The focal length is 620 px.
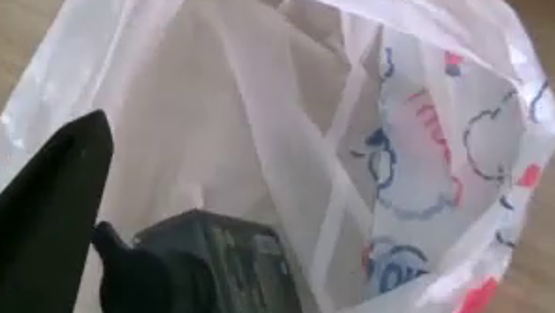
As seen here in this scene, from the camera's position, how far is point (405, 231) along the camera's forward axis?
0.31 metres

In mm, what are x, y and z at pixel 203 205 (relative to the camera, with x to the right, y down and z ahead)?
(-42, 28, 351)

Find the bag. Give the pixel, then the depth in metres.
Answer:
(321, 68), 0.344 metres

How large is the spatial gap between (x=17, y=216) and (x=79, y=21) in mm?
238

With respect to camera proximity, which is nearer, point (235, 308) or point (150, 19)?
point (235, 308)

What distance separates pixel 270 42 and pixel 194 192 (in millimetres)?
97

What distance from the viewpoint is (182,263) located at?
0.765 feet

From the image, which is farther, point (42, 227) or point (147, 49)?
point (147, 49)

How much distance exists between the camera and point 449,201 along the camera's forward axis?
29.9cm

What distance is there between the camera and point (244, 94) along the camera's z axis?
35.6cm

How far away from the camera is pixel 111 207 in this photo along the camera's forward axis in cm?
35.2

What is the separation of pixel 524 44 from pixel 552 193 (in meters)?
0.09

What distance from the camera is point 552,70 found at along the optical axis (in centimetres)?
31.5

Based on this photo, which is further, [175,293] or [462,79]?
[462,79]

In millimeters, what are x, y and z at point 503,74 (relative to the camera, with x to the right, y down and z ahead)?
(96, -35, 256)

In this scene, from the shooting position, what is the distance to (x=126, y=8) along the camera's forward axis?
12.35 inches

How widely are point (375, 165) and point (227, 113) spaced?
9.2cm

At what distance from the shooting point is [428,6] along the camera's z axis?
0.23 m
